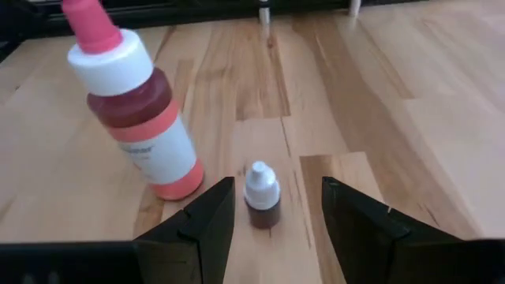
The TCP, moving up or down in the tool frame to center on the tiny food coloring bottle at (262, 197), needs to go 0.008 m down.
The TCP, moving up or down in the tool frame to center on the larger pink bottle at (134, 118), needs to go 0.028 m up.
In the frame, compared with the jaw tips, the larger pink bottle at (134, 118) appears higher.
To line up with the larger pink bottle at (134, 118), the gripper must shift left.
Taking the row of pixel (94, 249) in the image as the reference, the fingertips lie above it.
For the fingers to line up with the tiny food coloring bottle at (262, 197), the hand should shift 0.008 m left.
